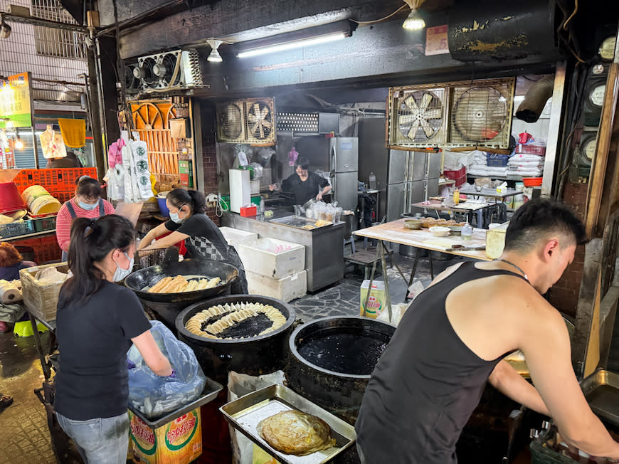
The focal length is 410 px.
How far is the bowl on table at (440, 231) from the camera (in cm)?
648.8
